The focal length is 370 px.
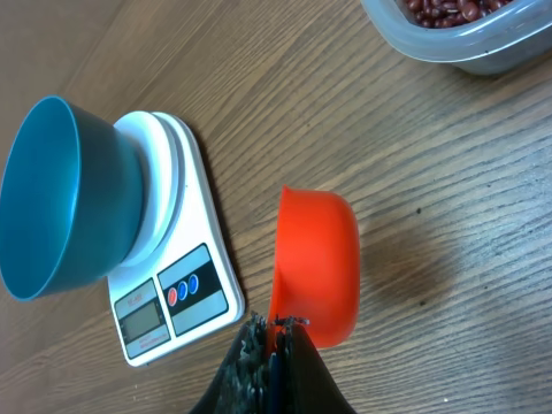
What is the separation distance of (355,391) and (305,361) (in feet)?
0.575

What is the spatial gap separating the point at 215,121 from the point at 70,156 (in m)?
0.155

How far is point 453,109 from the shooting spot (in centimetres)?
20.6

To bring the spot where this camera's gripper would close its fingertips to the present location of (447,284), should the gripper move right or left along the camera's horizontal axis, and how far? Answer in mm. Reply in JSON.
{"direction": "right", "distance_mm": 90}

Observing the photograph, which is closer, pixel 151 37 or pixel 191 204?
pixel 191 204

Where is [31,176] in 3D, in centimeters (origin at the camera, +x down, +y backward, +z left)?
(-3.0, -36.5, 23.7)

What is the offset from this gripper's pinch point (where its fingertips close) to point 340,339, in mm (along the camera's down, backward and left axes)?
(14, -40, -22)

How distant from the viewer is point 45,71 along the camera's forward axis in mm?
549

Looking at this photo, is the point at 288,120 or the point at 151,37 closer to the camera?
the point at 288,120

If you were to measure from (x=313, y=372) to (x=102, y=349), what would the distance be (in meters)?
0.405

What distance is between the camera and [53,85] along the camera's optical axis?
576 millimetres

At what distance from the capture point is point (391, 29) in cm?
15.8

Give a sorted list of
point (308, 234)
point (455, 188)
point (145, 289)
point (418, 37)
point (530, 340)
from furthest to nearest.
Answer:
point (145, 289) > point (455, 188) > point (530, 340) > point (418, 37) > point (308, 234)

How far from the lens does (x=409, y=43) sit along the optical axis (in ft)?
0.501

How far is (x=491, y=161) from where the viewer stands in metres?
0.191

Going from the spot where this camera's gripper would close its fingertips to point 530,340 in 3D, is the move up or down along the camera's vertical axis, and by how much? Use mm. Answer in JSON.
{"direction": "down", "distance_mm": 28}

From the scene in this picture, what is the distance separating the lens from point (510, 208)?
0.183 m

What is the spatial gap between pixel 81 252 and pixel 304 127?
18.4cm

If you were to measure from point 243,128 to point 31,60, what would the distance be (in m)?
0.407

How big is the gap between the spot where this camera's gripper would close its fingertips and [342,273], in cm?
4.0

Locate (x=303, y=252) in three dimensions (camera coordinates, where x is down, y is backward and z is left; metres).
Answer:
(0.015, -0.124, -0.009)

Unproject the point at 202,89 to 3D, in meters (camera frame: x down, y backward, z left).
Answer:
(-0.111, -0.353, 0.069)

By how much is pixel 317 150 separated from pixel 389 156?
5.3 cm

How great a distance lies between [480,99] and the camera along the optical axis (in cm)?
19.8

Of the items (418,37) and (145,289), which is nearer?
(418,37)

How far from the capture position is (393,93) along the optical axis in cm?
23.0

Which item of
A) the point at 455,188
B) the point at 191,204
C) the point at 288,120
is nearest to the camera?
the point at 455,188
